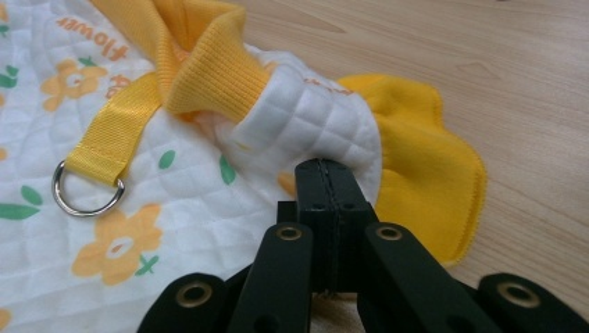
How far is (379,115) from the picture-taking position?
10.5 cm

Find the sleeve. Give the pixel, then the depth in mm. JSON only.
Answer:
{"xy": [313, 132], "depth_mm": 97}

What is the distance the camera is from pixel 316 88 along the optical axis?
0.322ft

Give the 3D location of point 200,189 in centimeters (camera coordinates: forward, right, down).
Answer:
(10.3, -3.2, 0.8)

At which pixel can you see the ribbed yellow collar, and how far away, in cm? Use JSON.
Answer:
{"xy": [202, 63], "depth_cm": 9.2}

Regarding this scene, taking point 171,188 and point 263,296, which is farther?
point 171,188

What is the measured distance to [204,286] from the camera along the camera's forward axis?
2.34 inches

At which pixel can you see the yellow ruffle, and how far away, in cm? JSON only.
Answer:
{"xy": [424, 174], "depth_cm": 10.0}

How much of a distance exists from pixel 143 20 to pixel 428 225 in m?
0.128

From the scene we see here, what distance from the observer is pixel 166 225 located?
0.332 feet

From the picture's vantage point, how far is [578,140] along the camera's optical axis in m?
0.132

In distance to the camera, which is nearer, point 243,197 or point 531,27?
point 243,197

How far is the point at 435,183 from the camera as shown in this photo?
0.099m

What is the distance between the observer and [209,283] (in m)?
0.060

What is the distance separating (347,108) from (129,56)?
9.5 centimetres

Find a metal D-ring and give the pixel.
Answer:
[86, 188]

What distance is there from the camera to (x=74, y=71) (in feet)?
0.409

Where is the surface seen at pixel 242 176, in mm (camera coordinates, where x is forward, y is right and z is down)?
(110, -19, 4)

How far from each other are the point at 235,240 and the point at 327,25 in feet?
0.454

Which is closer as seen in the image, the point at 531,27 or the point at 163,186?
the point at 163,186
